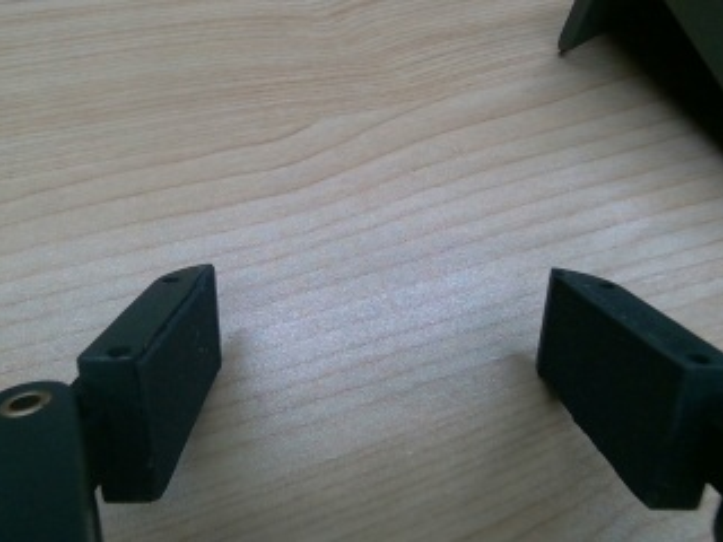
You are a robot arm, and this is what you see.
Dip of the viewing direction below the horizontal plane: 61°
